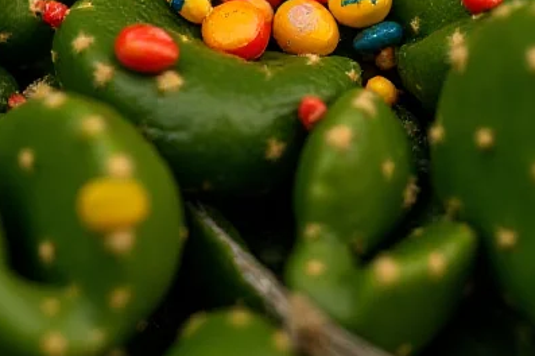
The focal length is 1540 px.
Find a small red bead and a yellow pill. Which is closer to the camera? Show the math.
Small red bead: pixel (146, 49), depth ≈ 26.3 cm
Yellow pill: pixel (112, 204), depth ≈ 23.6 cm
Compare the depths: 23.6 < 26.3
Closer: yellow pill
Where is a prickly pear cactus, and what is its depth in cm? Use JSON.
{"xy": [196, 92], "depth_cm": 26.4}
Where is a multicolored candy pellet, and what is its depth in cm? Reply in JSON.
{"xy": [237, 28], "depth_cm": 28.0}
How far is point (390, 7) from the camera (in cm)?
29.3
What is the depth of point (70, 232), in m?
0.242
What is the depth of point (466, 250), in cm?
25.0
